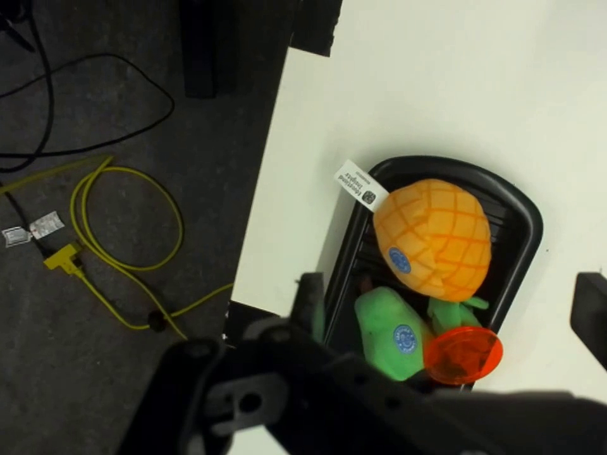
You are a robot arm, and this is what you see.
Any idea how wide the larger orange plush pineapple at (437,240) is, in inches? 3.2 inches
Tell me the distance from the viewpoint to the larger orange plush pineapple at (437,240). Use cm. 31.6 centimeters
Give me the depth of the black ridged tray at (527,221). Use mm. 372 millimeters
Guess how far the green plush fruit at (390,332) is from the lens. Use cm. 38.1 centimeters
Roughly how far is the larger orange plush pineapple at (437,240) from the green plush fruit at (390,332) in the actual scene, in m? 0.104 meters
